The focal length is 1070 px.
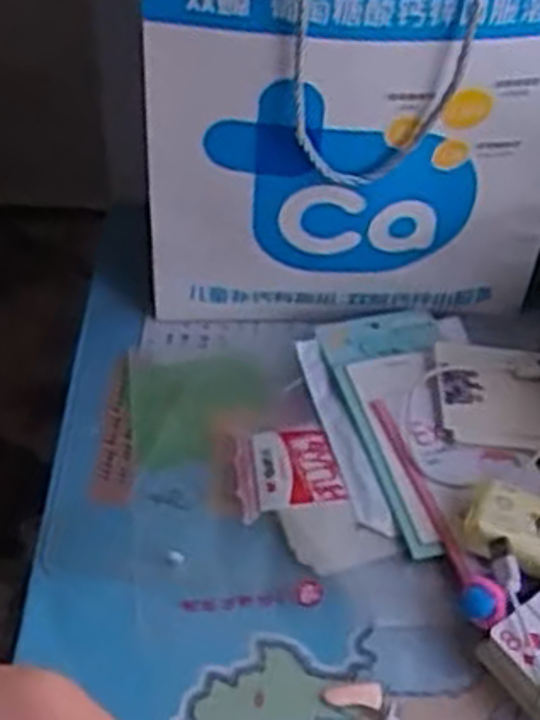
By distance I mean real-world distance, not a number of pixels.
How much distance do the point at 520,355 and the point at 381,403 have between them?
0.104m

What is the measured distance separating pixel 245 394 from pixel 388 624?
0.177 metres

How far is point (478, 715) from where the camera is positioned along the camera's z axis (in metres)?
0.582

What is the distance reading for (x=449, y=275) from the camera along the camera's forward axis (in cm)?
72.1

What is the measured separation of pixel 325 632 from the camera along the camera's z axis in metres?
0.602

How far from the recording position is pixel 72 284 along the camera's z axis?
170.0 cm

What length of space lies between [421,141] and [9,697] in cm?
42.6

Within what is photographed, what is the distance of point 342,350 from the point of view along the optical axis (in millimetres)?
715

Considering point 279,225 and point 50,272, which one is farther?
point 50,272

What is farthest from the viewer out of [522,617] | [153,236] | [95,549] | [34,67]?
[34,67]

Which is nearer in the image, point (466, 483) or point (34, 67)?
point (466, 483)

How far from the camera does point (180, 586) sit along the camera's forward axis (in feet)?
2.036

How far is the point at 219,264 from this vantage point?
701 millimetres

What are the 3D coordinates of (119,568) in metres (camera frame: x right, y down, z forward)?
(-0.088, 0.121, 0.627)

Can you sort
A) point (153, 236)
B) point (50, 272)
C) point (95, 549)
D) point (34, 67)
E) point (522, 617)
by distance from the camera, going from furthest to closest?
point (50, 272), point (34, 67), point (153, 236), point (95, 549), point (522, 617)

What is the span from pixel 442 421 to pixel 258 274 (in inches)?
6.01

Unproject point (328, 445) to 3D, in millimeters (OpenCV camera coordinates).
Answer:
(36, 53, 668)

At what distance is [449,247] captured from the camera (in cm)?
70.2

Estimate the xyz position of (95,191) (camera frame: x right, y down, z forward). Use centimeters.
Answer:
(-27.1, -26.4, 165.4)

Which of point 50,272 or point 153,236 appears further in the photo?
point 50,272

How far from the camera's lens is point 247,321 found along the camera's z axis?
74.6 cm

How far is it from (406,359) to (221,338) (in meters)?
0.133

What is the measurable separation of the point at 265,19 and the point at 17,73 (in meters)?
1.025
